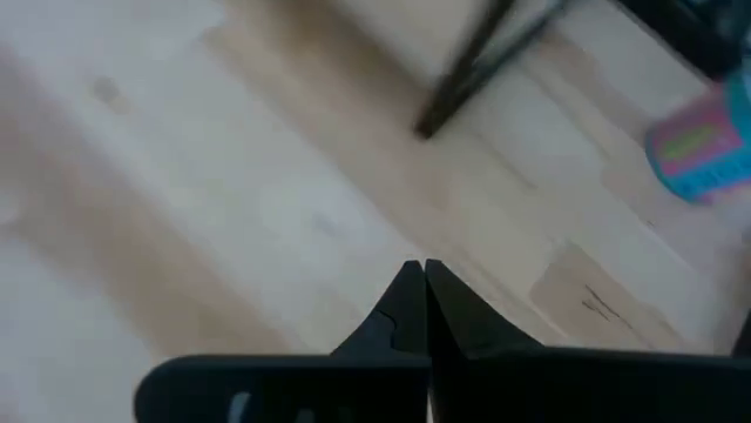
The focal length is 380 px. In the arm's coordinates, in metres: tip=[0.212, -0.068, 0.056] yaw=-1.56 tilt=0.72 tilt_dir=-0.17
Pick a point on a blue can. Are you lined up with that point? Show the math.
Blue can: pixel (702, 148)
Going straight down, the gripper lands at: (376, 307)
Gap right in the image: about 0.167 m
Gap up in the image: about 0.079 m
Image right, in the arm's axes = (cos(yaw), sin(yaw)) = (cos(-1.56), sin(-1.56)) = (0.011, -1.000)
Image up, in the arm's axes = (-sin(yaw), cos(yaw)) = (1.000, 0.011)
Move = gap right * image right + gap up * image up = 0.167 * (0.011, -1.000) + 0.079 * (1.000, 0.011) = (0.081, -0.166) m
Goal = tip + move = (0.212, -0.068) + (0.081, -0.166) = (0.293, -0.234) m
Distance to move = sqrt(0.081^2 + (-0.166)^2) = 0.185 m
Lined up (within 0.02 m)? 0.185 >= 0.02, so no
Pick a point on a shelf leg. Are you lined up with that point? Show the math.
Shelf leg: pixel (471, 71)
Going straight down, the gripper lands at: (376, 307)
Gap right in the image: about 0.042 m
Gap up in the image: about 0.113 m
Image right, in the arm's axes = (cos(yaw), sin(yaw)) = (cos(-1.56), sin(-1.56)) = (0.011, -1.000)
Image up, in the arm's axes = (-sin(yaw), cos(yaw)) = (1.000, 0.011)
Move = gap right * image right + gap up * image up = 0.042 * (0.011, -1.000) + 0.113 * (1.000, 0.011) = (0.113, -0.041) m
Goal = tip + move = (0.212, -0.068) + (0.113, -0.041) = (0.325, -0.109) m
Distance to move = sqrt(0.113^2 + (-0.041)^2) = 0.120 m
Lined up (within 0.02 m)? 0.120 >= 0.02, so no
